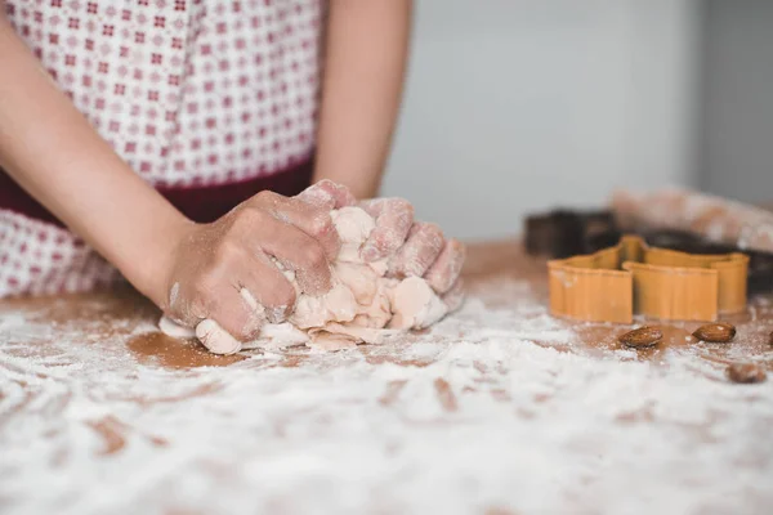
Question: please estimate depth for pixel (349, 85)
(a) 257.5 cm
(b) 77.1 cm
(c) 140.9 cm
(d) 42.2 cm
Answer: b

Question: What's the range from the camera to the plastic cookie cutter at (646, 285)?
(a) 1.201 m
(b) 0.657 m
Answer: b

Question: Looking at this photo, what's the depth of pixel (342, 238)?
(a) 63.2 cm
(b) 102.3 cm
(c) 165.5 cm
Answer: a

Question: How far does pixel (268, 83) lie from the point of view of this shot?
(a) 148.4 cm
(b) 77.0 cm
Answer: b

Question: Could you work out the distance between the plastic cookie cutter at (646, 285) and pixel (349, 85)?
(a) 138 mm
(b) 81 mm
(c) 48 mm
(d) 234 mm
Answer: d

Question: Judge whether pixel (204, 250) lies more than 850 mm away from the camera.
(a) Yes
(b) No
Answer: b

